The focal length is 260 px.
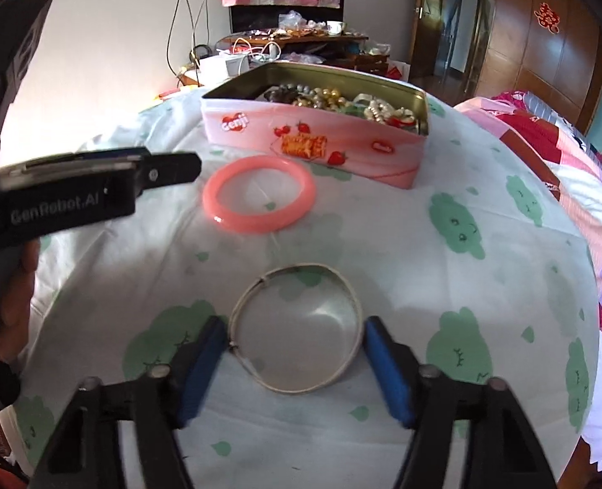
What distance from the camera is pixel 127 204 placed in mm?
71

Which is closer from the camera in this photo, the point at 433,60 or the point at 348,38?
the point at 348,38

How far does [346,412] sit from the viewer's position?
9.3 cm

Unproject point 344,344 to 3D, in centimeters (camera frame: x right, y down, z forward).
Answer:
(2.1, 4.7, 11.2)

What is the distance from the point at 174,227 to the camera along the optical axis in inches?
6.06

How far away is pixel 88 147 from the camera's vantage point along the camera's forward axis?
22.3 centimetres

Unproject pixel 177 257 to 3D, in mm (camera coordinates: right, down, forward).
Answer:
(-73, 7, 140)

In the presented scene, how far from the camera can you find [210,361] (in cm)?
8.9

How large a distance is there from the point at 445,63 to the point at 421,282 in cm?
438.1

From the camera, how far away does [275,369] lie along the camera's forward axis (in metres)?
0.10

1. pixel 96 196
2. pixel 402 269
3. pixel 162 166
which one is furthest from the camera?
pixel 402 269

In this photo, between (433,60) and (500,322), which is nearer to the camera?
(500,322)

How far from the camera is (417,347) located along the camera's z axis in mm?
111

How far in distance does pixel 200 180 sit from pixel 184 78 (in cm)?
137.4

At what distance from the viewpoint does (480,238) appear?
6.10 inches

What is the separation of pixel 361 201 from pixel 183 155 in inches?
4.64

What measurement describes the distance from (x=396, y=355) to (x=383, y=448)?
4.7 cm

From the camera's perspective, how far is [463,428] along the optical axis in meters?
0.08

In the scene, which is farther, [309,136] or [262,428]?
[309,136]

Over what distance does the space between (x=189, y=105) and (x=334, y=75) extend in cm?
18.1

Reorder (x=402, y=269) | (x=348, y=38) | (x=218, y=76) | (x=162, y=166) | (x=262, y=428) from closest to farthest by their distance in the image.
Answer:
1. (x=262, y=428)
2. (x=162, y=166)
3. (x=402, y=269)
4. (x=218, y=76)
5. (x=348, y=38)

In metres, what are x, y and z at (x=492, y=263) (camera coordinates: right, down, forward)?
(0.132, 0.011, 0.140)

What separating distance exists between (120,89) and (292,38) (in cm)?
93.5
